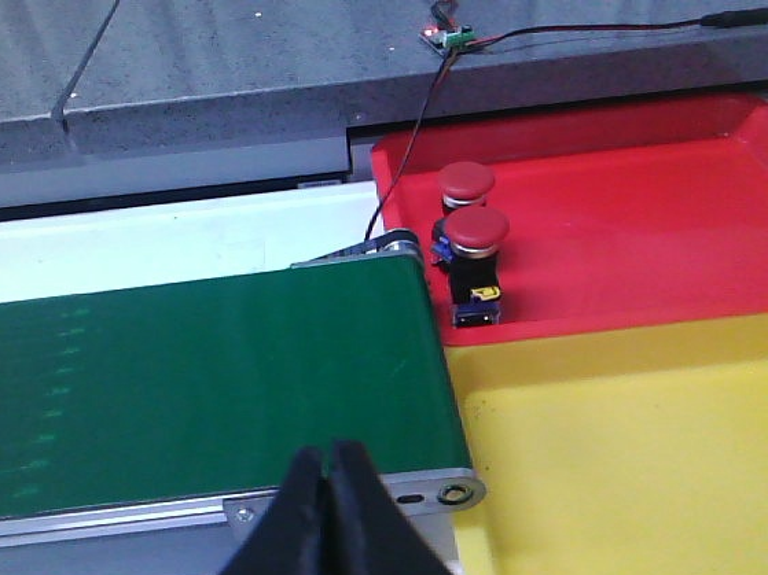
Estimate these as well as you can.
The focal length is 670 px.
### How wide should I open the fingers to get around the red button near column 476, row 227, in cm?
about 3.7 centimetres

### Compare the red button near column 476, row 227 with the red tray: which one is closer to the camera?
the red button

